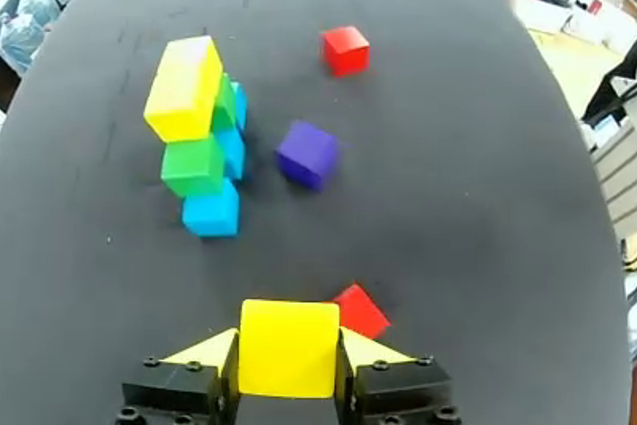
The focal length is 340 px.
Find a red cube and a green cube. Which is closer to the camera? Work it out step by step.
Red cube: at (346, 48), depth ≈ 25.2 cm
Green cube: at (195, 163), depth ≈ 19.0 cm
Depths: 19.0 < 25.2
Answer: green cube
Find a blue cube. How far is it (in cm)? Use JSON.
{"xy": [209, 215], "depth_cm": 20.9}
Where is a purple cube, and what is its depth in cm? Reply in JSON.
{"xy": [308, 152], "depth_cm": 21.8}
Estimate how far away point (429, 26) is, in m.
0.298
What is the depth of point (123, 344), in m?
0.210
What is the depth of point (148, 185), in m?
0.258
